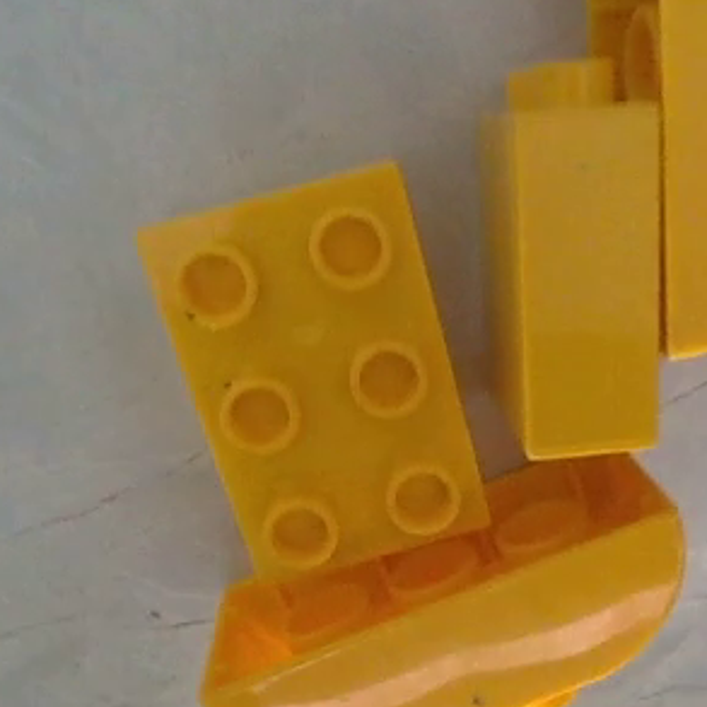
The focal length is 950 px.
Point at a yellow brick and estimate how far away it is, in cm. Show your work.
Position in the image: (295, 293)
Opposite edges: (266, 197), (364, 558)
Apparent span = √((364 - 266)² + (558 - 197)²) = 374 px
Physical span ≈ 4.6 cm
Depth = focal length × physical span / apparent span = 950 × 4.6 / 374 = 11.7 cm
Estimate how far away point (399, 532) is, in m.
0.12
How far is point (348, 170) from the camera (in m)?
0.13
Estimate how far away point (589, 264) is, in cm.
10.3
